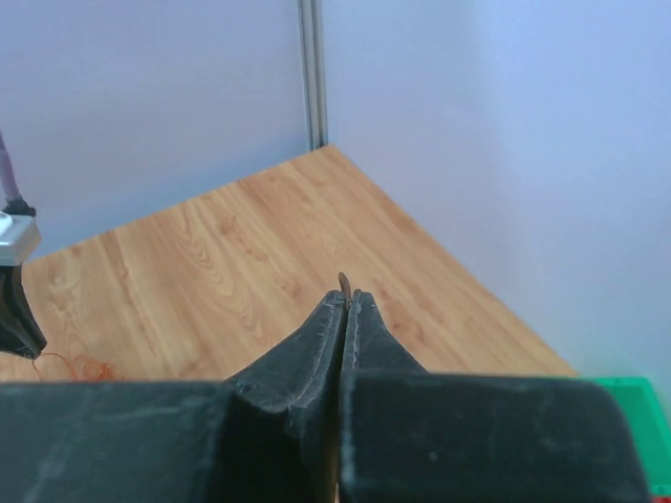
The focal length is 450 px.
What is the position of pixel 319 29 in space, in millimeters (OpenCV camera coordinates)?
(-26, -379, 765)

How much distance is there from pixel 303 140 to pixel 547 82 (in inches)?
22.53

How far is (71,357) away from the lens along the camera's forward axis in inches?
24.37

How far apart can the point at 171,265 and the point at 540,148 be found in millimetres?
556

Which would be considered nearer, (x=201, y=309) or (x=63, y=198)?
(x=201, y=309)

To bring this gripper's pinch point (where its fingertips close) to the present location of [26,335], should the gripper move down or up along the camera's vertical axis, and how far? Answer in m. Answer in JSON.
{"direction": "down", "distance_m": 0.068}

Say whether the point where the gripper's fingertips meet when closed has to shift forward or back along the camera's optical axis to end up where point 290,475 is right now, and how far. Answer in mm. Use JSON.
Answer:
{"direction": "back", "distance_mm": 89}

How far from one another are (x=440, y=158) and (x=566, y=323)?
0.912 feet

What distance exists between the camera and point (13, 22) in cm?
57.5

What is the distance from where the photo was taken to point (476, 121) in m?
0.544

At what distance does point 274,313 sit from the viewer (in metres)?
0.654

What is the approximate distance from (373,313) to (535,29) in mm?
427

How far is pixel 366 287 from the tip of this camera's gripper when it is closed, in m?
0.534

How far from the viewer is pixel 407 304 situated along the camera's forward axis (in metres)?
0.656

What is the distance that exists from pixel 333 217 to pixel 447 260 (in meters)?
0.208

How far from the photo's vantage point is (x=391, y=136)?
0.722 meters

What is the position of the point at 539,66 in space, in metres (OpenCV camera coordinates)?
(0.206, -0.187, 0.438)

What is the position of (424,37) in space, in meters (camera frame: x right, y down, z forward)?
(0.113, -0.272, 0.560)

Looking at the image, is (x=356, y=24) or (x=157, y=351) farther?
(x=356, y=24)

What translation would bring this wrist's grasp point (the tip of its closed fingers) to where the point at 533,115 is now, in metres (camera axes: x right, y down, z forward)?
(0.210, -0.163, 0.320)

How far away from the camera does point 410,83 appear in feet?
2.045

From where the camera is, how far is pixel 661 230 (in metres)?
0.399

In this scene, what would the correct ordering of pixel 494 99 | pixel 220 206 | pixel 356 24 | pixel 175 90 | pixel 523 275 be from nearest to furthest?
pixel 494 99 → pixel 523 275 → pixel 356 24 → pixel 175 90 → pixel 220 206

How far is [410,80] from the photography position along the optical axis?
2.035 feet

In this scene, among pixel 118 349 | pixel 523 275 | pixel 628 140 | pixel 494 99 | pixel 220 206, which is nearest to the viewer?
pixel 628 140

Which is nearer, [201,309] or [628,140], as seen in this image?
[628,140]

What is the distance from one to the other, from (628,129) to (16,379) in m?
0.760
